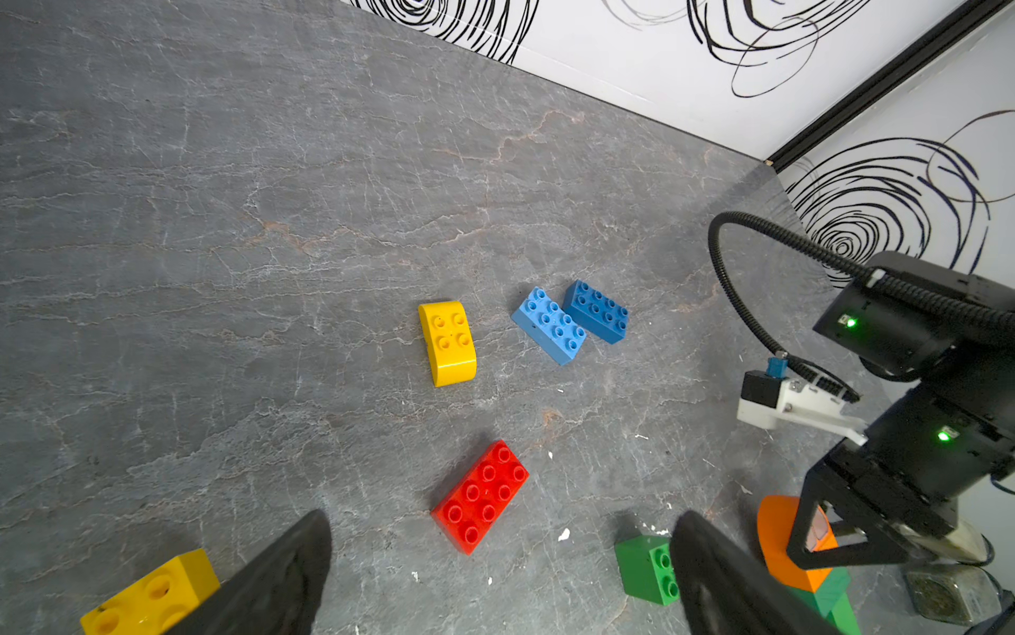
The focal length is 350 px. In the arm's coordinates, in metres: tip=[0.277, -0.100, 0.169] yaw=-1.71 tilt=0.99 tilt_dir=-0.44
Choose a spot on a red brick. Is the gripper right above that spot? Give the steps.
Red brick: at (481, 493)
Where the gripper would land: (398, 514)
Offset right in the image ≈ 0.050 m
Offset up in the image ≈ 0.012 m
Image right, in the arm's axes = (cos(yaw), sin(yaw)) = (cos(-1.71), sin(-1.71)) = (-0.139, -0.990)
Image up, in the arm's axes = (-sin(yaw), cos(yaw)) = (0.990, -0.139)
Move = offset right × image right + offset up × image up = 0.050 × (-0.139, -0.990) + 0.012 × (0.990, -0.139) = (0.005, -0.051) m
New position = tip + move = (0.277, -0.100) + (0.005, -0.051) = (0.282, -0.151) m
Length of the move = √(0.005² + (-0.051)²) = 0.051 m
Lined up (within 0.02 m)? 0.051 ≥ 0.02, so no
